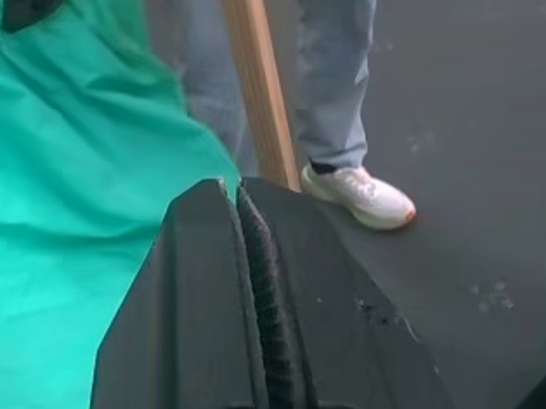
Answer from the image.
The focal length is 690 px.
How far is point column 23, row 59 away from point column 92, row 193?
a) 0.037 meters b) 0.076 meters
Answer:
b
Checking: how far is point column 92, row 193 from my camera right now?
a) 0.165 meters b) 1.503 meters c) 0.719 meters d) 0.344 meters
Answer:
d
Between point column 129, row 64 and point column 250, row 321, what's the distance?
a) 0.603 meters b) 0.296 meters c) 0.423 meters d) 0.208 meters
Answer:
b
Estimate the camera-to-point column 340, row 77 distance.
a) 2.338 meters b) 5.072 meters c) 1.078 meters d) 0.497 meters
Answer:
c
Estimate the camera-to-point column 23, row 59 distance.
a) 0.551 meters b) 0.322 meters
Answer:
b
